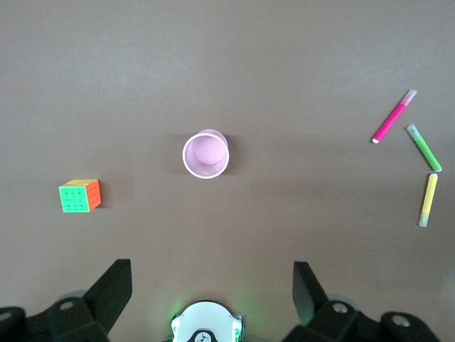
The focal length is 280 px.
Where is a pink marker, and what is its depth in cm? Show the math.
Position in the image: (408, 97)
Edges: (373, 142), (414, 90)
Size in pixels = sqrt((414 - 373)^2 + (142 - 90)^2) = 66 px
Real size: about 13.8 cm
Depth = focal length * real size / size in pixels = 280 * 13.8 / 66 = 58.5 cm
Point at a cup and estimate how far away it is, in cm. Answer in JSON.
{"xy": [206, 151], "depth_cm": 62.1}
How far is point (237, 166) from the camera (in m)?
0.637
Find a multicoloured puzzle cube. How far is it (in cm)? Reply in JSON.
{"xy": [79, 195], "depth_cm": 59.4}
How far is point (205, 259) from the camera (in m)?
0.700
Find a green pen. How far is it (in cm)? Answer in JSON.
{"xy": [416, 135], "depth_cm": 61.1}
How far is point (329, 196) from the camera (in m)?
0.656
